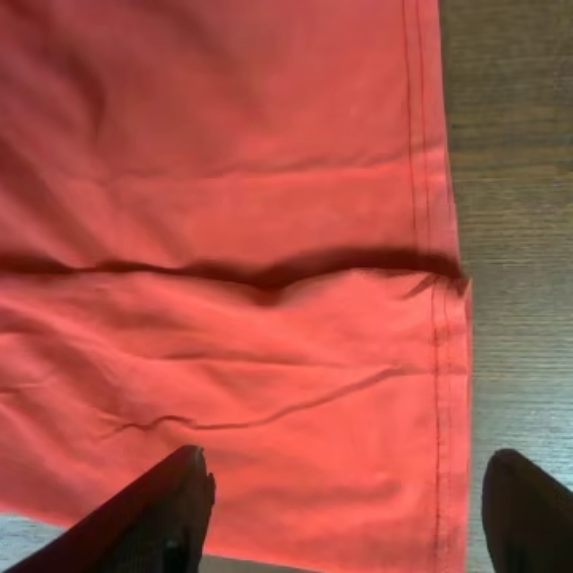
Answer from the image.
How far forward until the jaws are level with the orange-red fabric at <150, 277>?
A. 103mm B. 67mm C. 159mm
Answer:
C
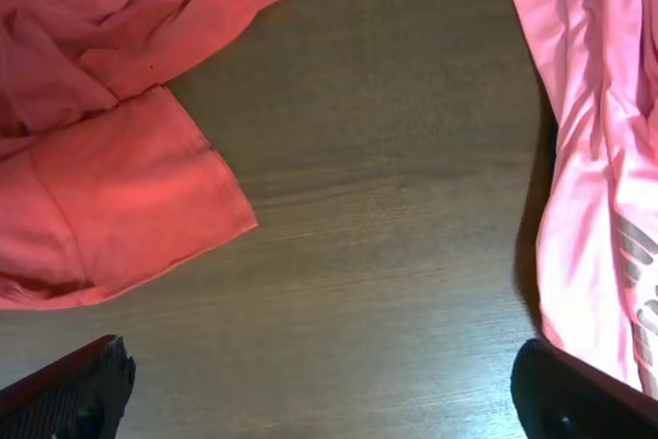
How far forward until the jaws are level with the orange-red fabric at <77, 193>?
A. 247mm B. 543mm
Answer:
A
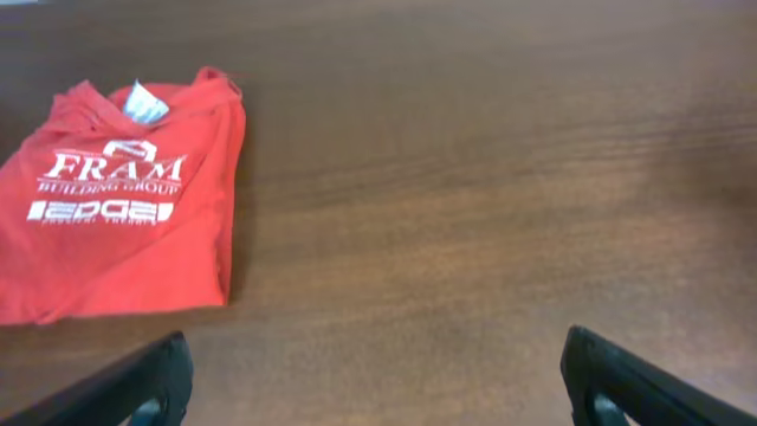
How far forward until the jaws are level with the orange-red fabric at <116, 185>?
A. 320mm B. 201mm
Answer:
B
